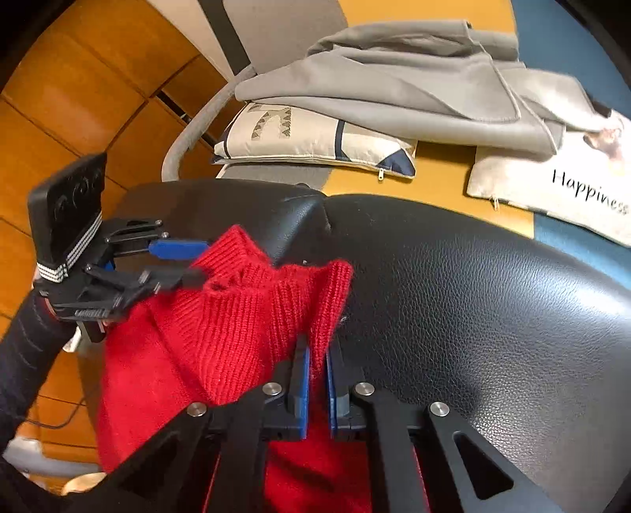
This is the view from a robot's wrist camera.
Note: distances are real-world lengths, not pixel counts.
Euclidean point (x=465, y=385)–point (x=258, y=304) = 12.0 cm
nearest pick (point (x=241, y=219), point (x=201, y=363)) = point (x=201, y=363)
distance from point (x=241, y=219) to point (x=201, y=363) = 13.7 cm
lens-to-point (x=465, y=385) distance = 9.6 cm
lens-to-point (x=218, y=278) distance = 15.8 cm
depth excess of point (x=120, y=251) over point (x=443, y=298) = 5.2 cm
